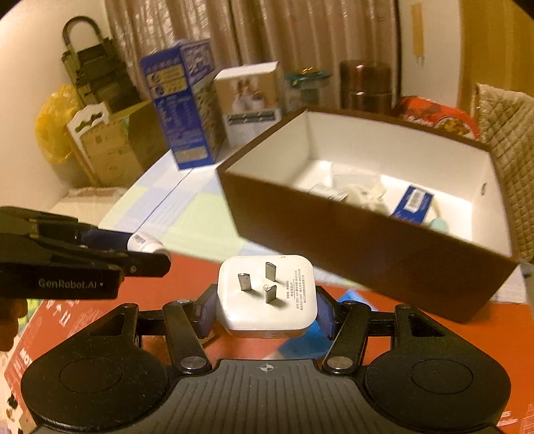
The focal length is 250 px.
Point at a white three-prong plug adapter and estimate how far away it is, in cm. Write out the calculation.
Position in the image: (267, 297)
Endpoints: (217, 298), (315, 295)
Apparent size = √((315 - 217)² + (298 - 295)²) = 98 px
Physical size ≈ 4.9 cm
Distance = focal length · physical size / apparent size = 250 · 4.9 / 98 = 12.5 cm
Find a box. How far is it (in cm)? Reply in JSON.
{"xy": [446, 274], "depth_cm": 18.5}
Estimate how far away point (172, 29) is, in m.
1.102
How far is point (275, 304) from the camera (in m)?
0.118
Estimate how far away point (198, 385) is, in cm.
4.8
